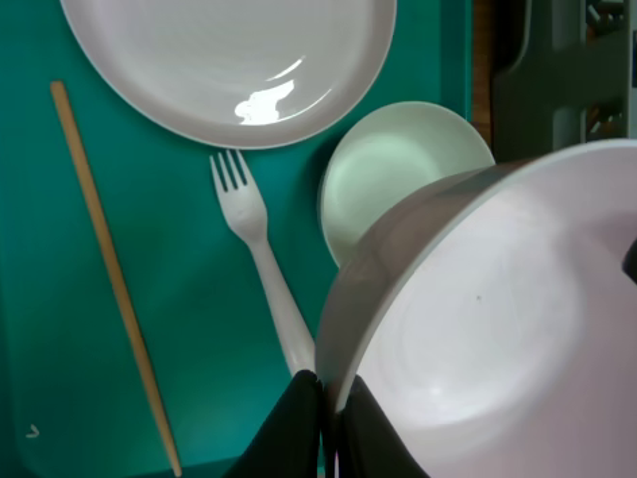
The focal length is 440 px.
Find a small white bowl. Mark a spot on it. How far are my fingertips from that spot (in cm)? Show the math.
Where the fingertips would meet: pixel (325, 391), depth: about 9.5 cm
Small white bowl: pixel (413, 145), depth: about 29.6 cm
Forward = object depth - fingertip depth = 29.6 - 9.5 = 20.1 cm
Right of the fingertips: about 5.7 cm
Down from the fingertips: about -9.5 cm
Straight-line distance = sqrt(forward^2 + right^2 + down^2) = sqrt(20.1^2 + 5.7^2 + (-9.5)^2) = 23.0 cm
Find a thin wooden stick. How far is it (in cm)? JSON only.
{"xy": [60, 92], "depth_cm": 23.5}
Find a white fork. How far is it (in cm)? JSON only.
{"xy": [239, 196], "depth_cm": 26.6}
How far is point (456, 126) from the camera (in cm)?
26.6
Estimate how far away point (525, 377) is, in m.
0.143
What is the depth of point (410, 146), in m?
0.297
